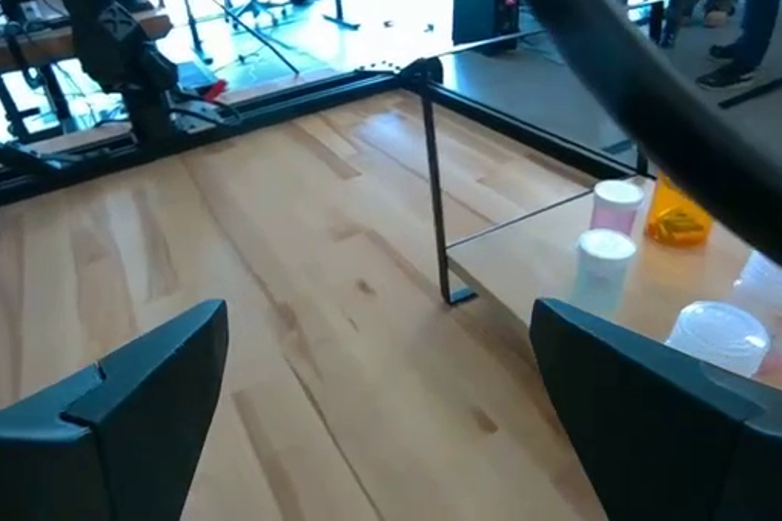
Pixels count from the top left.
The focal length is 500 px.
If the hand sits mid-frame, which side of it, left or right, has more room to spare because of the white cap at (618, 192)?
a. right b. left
b.
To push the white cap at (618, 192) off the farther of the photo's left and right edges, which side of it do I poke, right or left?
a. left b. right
b.
